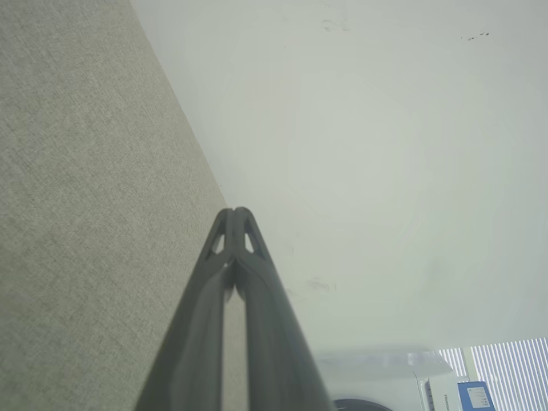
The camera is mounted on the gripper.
What's the camera's distance to the surface at (419,144), in cm? Tell me briefly. Answer: About 64 cm.
What's the camera's distance to the surface at (77,48), in cm? Tell me briefly. Answer: About 19 cm.
What's the camera's distance to the surface at (0,328), in cm? Tell me briefly. Answer: About 12 cm.
What's the camera's distance to the surface at (266,160), in cm? Tell me briefly. Answer: About 65 cm.
What's the camera's distance to the surface at (87,276), in cm? Tell me briefly. Answer: About 17 cm.
What's the camera's distance to the surface at (376,345), in cm? Tell me briefly. Answer: About 113 cm.
